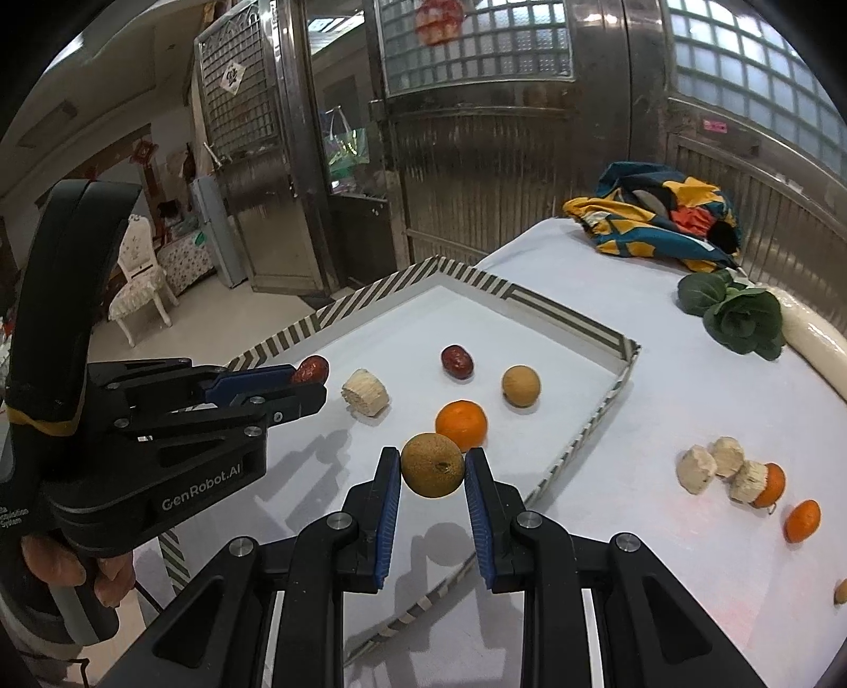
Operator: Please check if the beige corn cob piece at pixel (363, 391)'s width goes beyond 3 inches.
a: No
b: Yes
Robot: a: No
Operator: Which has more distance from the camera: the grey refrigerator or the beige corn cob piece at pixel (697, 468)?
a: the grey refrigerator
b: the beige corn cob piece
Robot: a: the grey refrigerator
